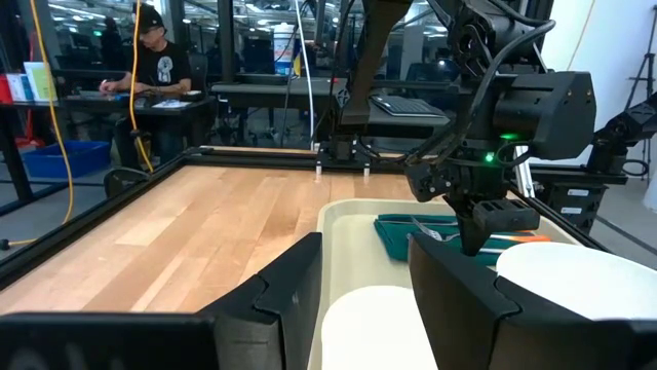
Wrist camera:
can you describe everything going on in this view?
a black robot arm with green lights is reaching down to a cream tray that holds a green cloth and some cutlery, next to a light wooden tabletop. two white rounded items sit near the dark gripper fingers in the foreground. behind the table, someone in a black cap and t-shirt is sitting at a desk in a workspace.
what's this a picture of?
it's a robot workstation seen from a gripper, with another robot arm working over a tray on a wooden table.
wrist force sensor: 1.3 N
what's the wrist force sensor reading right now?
1.3 N
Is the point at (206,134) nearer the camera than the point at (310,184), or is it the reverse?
the point at (310,184)
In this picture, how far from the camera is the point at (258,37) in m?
roughly 2.77 metres
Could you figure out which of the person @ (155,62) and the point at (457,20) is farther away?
the person @ (155,62)
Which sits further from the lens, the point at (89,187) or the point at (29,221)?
the point at (89,187)
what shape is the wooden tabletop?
flat and rectangular
